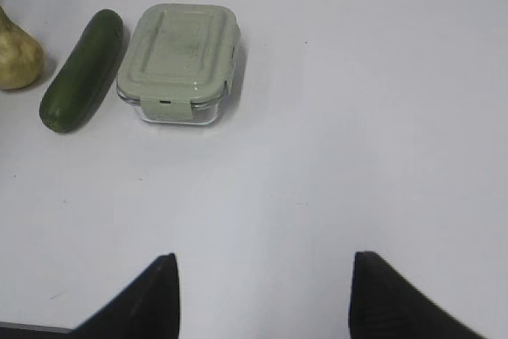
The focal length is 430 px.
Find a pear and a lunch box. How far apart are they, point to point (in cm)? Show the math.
Pear: pixel (10, 52), depth ~ 42.9 cm
Lunch box: pixel (181, 63), depth ~ 39.5 cm
Offset in the image plane ~ 17.8 cm
Depth offset = 42.9 - 39.5 = 3.4 cm
Distance = sqrt(offset in the image plane**2 + depth offset**2) = sqrt(17.8**2 + 3.4**2) = 18.1 cm
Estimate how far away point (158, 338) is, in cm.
9.9
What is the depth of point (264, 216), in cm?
37.3
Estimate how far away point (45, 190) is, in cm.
38.8
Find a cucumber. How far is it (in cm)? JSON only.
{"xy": [82, 70], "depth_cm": 42.4}
